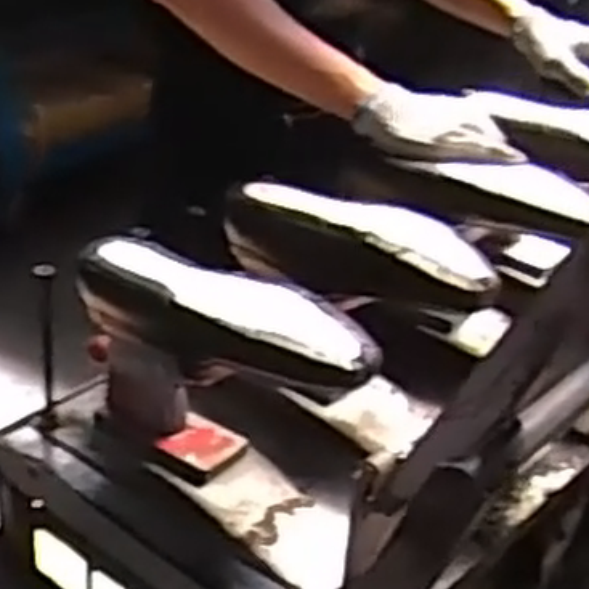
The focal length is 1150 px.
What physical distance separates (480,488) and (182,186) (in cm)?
87.1

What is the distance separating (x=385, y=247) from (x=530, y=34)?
0.550 m

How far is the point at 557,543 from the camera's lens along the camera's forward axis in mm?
1202

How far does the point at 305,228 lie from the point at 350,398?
17.0 centimetres

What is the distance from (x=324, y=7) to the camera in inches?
54.27

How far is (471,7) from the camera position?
146.1 cm

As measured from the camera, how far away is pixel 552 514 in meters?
1.174

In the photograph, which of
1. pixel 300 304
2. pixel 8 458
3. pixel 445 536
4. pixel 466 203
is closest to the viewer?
pixel 445 536

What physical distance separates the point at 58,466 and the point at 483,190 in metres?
0.493

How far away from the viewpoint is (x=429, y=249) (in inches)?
39.82

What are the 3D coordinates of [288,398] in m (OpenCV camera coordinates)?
(-0.006, 0.099, 1.097)

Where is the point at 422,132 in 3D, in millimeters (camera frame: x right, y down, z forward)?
(129, -164, 1180)

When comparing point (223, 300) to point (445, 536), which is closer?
point (445, 536)

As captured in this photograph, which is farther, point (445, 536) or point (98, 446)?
point (98, 446)

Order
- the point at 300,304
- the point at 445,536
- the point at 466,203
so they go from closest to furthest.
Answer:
the point at 445,536
the point at 300,304
the point at 466,203

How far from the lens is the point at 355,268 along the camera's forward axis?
105.1 centimetres

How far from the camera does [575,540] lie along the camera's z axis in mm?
1274

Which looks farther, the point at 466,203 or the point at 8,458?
the point at 466,203

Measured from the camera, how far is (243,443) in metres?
1.023

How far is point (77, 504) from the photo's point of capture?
0.979m

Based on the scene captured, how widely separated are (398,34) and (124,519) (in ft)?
2.650

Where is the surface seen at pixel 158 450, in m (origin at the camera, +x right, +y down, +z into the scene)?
(-0.120, 0.137, 1.005)

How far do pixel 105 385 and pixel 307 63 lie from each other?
15.78 inches
